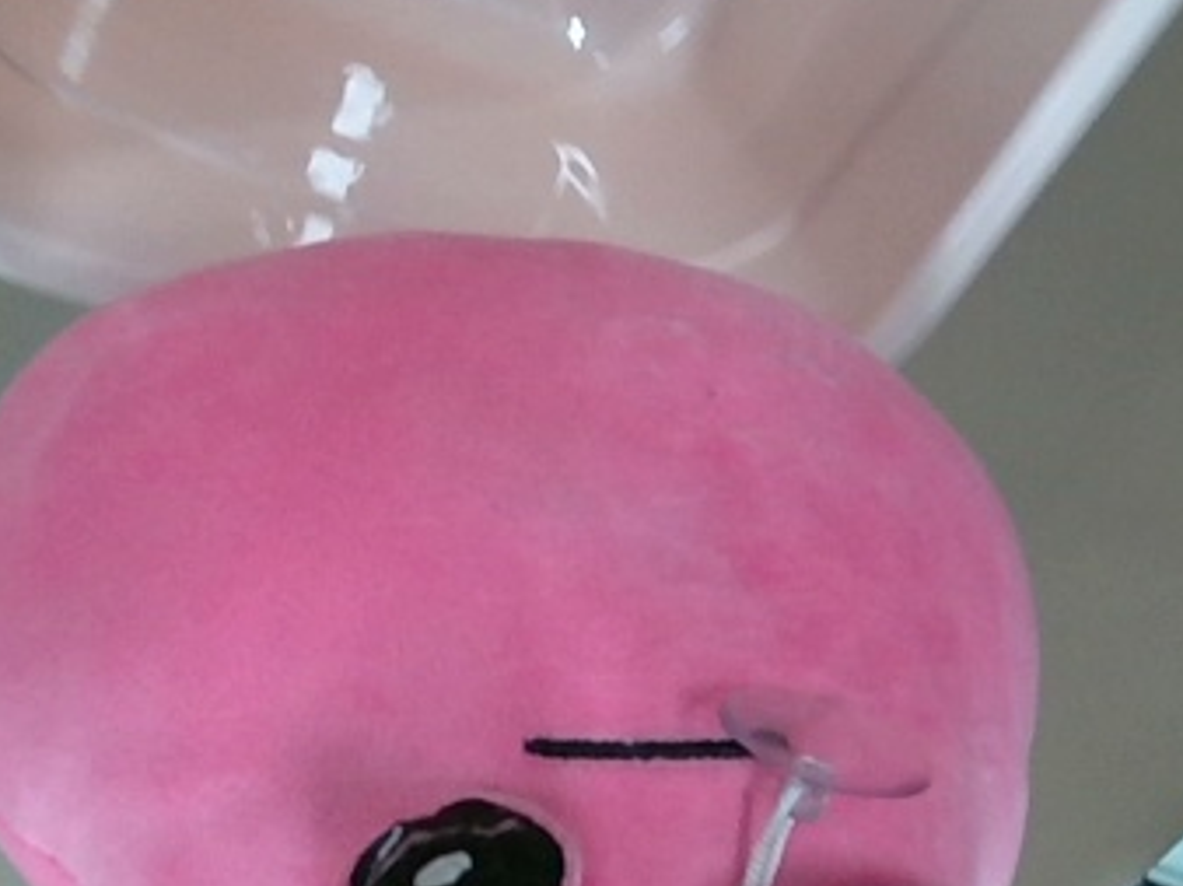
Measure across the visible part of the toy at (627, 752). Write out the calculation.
True span ≈ 15.5 cm
Endpoints: (12, 859), (1033, 682)
Apparent span = √((1033 − 12)² + (859 − 682)²) = 1036 px
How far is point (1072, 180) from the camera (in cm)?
44.3
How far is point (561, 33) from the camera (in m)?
0.385
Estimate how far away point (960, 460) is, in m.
0.230
